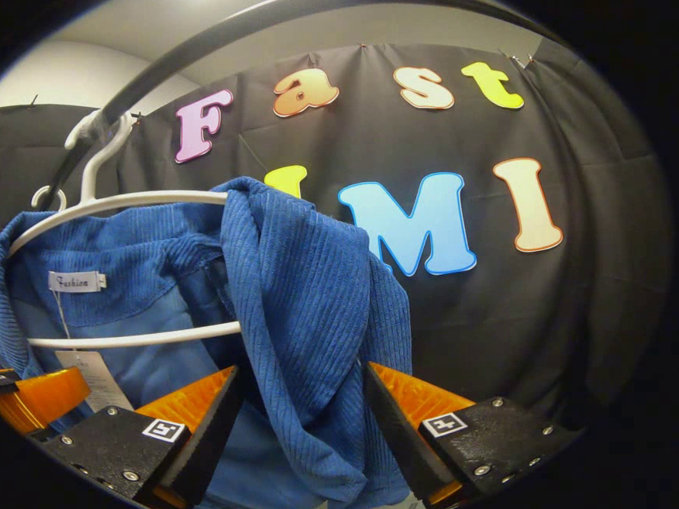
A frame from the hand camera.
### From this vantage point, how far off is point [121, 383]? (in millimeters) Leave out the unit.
99

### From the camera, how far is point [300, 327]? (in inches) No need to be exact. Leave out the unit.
4

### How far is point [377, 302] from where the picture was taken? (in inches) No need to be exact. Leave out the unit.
5

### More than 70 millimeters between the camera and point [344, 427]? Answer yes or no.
yes

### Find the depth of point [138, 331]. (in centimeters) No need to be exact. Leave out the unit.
11

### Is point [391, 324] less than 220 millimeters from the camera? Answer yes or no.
yes

